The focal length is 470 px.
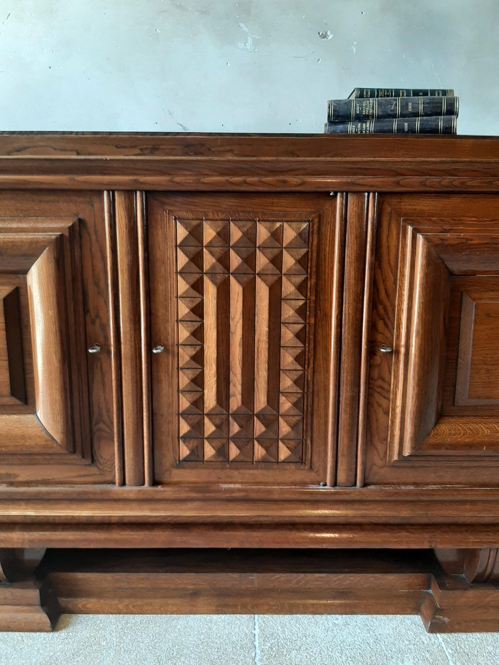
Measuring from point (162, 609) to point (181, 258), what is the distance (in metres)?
0.57

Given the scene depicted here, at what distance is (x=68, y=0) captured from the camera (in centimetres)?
99

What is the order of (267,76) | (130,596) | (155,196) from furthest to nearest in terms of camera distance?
1. (267,76)
2. (130,596)
3. (155,196)

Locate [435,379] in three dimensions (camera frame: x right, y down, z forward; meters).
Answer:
(0.27, 0.07, 0.67)

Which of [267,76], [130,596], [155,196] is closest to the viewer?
[155,196]

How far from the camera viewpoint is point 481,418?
2.25 ft

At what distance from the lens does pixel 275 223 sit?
25.4 inches

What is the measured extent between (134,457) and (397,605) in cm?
50

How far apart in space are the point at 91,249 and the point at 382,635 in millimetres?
731

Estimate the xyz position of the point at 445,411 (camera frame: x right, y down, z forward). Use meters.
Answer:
(0.29, 0.12, 0.68)

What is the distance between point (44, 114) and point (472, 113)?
3.08ft

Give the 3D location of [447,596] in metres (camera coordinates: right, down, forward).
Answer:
(0.31, 0.41, 0.72)

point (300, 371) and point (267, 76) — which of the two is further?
point (267, 76)

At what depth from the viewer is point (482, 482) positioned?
70 cm

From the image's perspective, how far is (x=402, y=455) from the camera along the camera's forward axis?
688 mm

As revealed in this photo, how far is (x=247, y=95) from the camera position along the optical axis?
40.1 inches

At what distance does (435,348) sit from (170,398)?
1.28ft

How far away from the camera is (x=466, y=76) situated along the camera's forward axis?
1.02m

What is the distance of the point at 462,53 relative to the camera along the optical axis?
3.32 ft

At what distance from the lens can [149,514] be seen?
69cm

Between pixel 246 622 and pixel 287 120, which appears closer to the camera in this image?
pixel 246 622

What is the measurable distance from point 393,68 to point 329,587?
1.03 meters

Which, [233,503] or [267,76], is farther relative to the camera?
[267,76]
